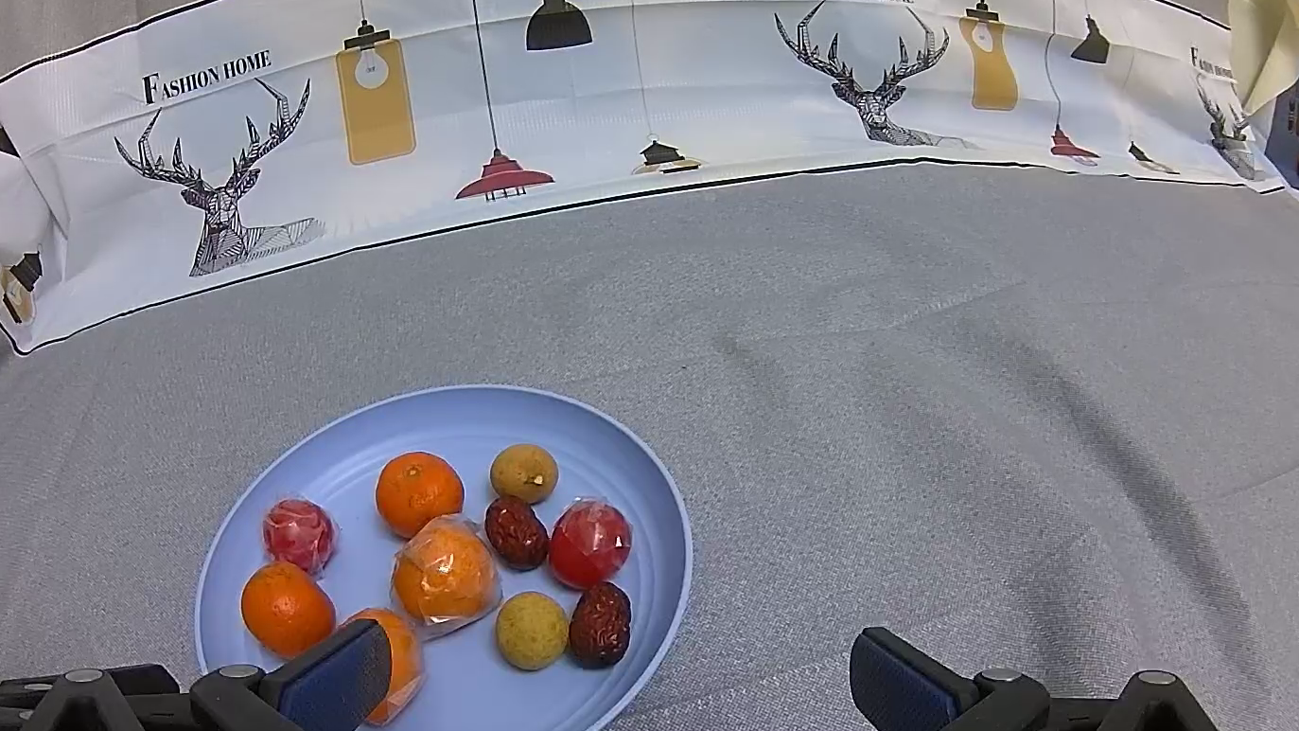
Looking at the picture, what's the actual width of the red fruit at pixel (593,539)?
A) 47 millimeters
B) 29 millimeters
-> B)
The red fruit at pixel (593,539) — depth?
A) 502 millimeters
B) 256 millimeters
-> B)
What's the depth to the blue plate at pixel (483,722)?
A) 150 millimeters
B) 228 millimeters
-> B)
Depth reading at the orange fruit at pixel (284,607)?
A) 128 millimeters
B) 230 millimeters
-> B)
